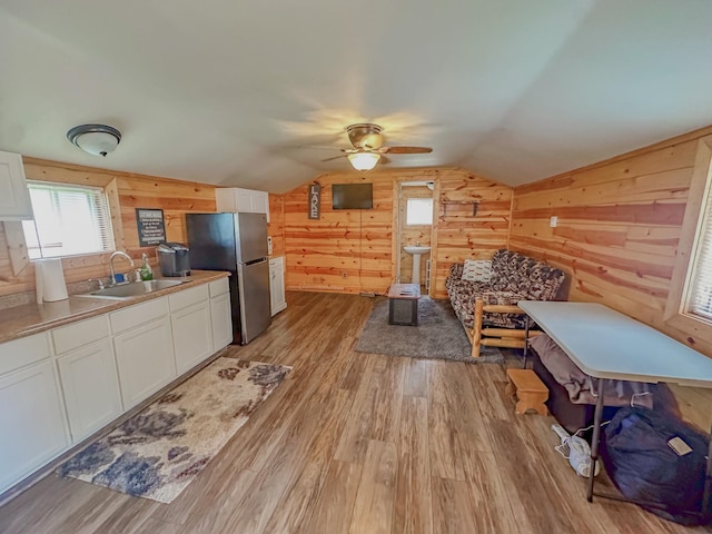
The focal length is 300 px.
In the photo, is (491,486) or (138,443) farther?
(138,443)

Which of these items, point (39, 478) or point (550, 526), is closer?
point (550, 526)

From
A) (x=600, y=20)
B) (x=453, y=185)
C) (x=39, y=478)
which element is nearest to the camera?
(x=600, y=20)

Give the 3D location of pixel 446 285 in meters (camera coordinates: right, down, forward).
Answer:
(1.47, 0.30, 4.85)

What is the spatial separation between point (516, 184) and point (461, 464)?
12.9 feet

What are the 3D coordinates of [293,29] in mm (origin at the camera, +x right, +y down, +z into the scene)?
(-289, -1093, 1376)

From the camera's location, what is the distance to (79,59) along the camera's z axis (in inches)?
63.1

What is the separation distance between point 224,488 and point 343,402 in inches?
39.3

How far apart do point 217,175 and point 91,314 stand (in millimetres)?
2247

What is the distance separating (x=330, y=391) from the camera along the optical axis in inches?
101

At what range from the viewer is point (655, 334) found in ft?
6.01

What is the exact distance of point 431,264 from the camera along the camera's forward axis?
529 cm

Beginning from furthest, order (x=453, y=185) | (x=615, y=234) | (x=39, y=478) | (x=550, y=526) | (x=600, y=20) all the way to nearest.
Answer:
(x=453, y=185), (x=615, y=234), (x=39, y=478), (x=550, y=526), (x=600, y=20)

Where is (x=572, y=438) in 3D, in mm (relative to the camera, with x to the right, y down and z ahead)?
(1324, 1052, 1829)

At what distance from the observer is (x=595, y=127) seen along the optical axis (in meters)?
2.07

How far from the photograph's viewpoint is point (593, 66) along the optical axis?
1.49 metres

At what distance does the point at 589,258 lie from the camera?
2.71 metres

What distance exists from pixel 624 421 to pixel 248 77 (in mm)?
2948

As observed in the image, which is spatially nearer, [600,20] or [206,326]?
[600,20]

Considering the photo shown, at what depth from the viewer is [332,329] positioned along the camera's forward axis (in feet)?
12.9

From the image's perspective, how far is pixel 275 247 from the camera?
559cm

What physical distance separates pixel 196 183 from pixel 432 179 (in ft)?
11.7

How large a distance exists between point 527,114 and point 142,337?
3.35 meters
